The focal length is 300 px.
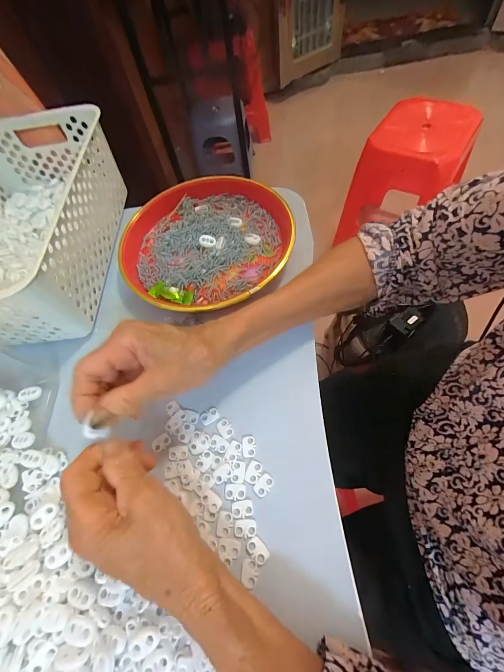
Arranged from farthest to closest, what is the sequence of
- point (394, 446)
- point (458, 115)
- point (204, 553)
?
point (458, 115) > point (394, 446) > point (204, 553)

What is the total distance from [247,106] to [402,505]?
2.589 metres

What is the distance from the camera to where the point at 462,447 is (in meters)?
0.289

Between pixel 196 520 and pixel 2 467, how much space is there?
0.193m

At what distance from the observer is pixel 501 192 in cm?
21.9

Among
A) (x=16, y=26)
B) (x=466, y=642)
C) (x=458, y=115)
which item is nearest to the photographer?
(x=466, y=642)

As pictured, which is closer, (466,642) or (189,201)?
(466,642)

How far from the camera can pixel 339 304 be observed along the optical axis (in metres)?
0.299

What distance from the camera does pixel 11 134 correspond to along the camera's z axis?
0.420m

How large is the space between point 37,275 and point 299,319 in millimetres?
244

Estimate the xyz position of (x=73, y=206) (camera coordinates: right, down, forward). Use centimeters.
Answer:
(-19.8, -14.4, 32.9)

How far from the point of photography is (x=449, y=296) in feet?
1.022

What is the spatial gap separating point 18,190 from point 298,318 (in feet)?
1.667

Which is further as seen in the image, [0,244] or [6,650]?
[0,244]

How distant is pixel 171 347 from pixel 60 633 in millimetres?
221

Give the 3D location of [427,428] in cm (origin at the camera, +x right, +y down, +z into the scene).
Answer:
(19.8, 10.4, 33.5)

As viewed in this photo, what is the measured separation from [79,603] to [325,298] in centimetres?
31.6

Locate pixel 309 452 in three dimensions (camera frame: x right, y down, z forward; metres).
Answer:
(0.052, 0.106, 0.270)

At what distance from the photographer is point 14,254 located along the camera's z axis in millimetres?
397

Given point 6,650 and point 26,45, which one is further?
point 26,45

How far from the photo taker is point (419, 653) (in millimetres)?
326

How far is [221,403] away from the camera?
29.9 cm

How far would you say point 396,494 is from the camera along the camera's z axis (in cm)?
45.7
